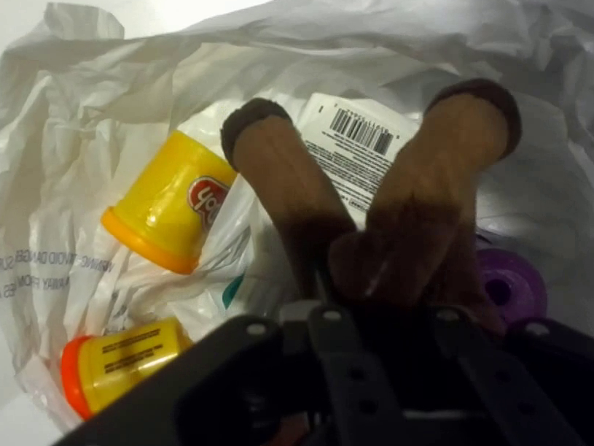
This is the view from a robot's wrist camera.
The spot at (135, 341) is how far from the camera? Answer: About 10.1 in
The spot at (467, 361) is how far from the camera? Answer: About 4.1 in
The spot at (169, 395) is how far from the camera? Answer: About 3.8 in
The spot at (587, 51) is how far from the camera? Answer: About 9.7 in
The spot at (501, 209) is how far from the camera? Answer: About 10.2 in
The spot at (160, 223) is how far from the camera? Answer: About 9.2 in
